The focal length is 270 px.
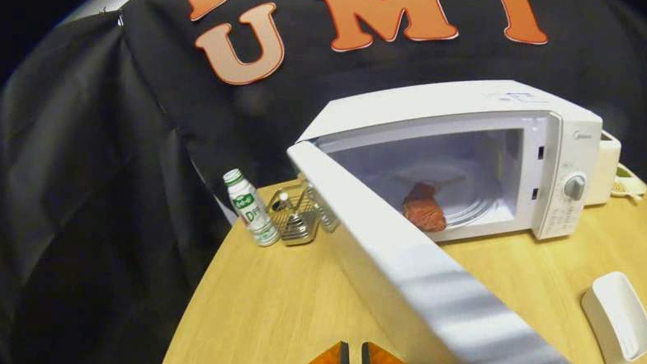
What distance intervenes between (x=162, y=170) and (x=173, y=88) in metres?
0.341

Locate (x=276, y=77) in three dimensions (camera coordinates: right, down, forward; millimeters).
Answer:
(-145, -371, 760)

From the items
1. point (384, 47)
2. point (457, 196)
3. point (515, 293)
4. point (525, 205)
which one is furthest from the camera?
point (384, 47)

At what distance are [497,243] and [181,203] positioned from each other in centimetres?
97.4

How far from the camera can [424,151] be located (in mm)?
548

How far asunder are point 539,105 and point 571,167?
0.104m

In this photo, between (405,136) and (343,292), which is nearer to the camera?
(405,136)

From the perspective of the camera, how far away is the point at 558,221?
29.3 cm

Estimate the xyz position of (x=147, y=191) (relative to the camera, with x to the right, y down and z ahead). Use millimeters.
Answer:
(-604, -1, 789)

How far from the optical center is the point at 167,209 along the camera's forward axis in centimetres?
85.2

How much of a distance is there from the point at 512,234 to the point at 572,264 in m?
0.125

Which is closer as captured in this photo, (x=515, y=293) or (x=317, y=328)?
(x=515, y=293)

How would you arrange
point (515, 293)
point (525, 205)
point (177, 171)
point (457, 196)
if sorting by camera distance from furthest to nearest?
point (177, 171), point (457, 196), point (525, 205), point (515, 293)

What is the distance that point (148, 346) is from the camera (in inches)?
23.20

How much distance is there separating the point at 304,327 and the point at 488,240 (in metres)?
0.340

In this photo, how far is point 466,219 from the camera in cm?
39.1

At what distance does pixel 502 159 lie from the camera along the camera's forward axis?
14.86 inches

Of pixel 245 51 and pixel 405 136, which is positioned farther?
pixel 245 51

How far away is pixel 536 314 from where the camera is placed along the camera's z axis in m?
0.230

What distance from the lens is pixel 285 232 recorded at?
0.559 m

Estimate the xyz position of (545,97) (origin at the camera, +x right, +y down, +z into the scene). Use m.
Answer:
(0.325, -0.176, 0.291)

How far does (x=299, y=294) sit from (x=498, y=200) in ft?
1.285

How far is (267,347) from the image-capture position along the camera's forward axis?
33.9 centimetres
